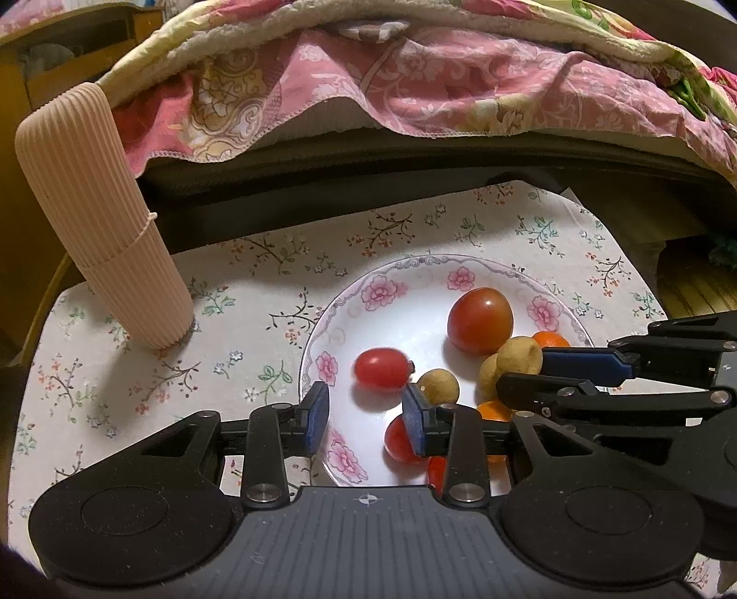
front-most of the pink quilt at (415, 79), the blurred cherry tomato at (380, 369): The blurred cherry tomato
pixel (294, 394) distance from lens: 20 cm
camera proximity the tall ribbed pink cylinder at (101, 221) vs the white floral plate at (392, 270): The tall ribbed pink cylinder
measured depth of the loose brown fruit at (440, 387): 18 cm
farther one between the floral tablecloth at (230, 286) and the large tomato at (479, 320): The floral tablecloth
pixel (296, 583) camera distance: 4 cm
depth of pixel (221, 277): 27 cm
